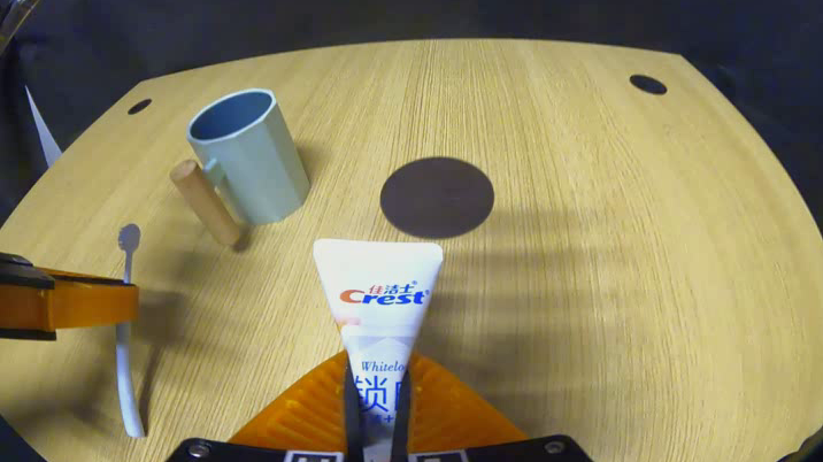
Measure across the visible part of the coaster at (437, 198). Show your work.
True size: about 9.0 cm
Opposite edges: (379, 198), (494, 198)
Size in pixels = 494 - 379 = 115 px
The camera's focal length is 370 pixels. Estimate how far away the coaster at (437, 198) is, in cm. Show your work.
Distance = focal length * true size / size in pixels = 370 * 9.0 / 115 = 29.0 cm
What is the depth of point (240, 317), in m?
0.232
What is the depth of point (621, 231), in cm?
22.5
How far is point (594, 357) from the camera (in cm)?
16.9
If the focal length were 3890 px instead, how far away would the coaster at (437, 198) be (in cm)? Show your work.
Distance = focal length * true size / size in pixels = 3890 * 9.0 / 115 = 304.4 cm
